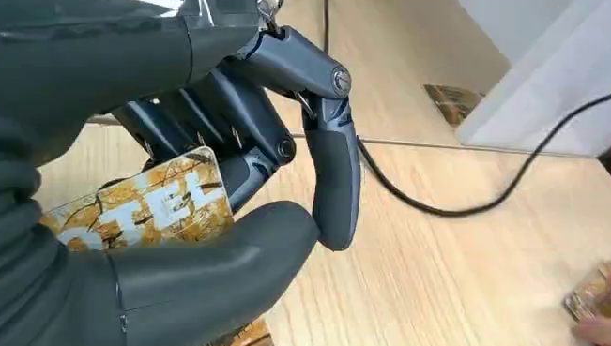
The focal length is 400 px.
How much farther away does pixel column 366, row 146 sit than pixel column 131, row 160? Something like 67 mm.
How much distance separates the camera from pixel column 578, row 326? 264 mm or so.
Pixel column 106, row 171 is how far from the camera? Roughly 220 mm from the viewpoint.
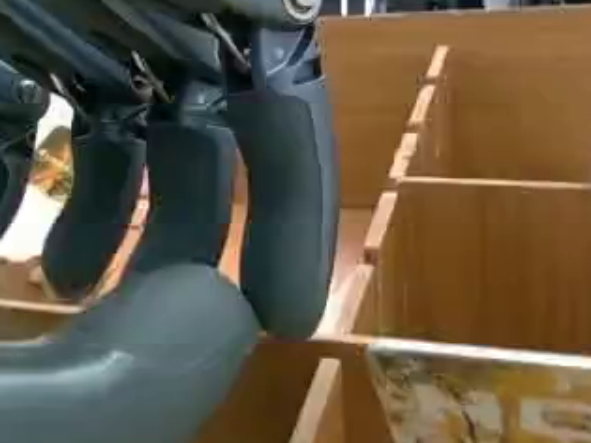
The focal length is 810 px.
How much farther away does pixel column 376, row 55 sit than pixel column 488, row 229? Something like 77 mm.
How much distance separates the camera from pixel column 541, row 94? 240 mm or so.
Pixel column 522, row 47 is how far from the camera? Roughly 238 mm from the viewpoint.
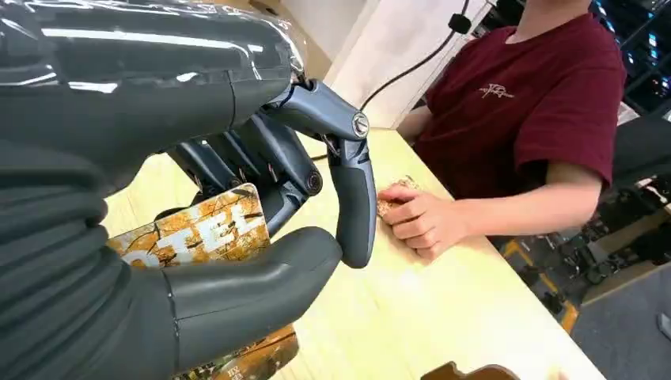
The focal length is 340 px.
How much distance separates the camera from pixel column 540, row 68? 556 mm or so.
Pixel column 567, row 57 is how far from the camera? Roughly 530 mm from the viewpoint.
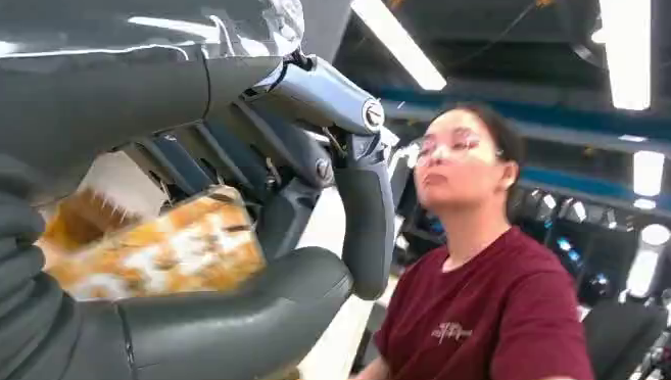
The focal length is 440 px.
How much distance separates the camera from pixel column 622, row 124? 3415 mm or so.
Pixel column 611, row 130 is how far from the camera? Roughly 3453 mm from the viewpoint.
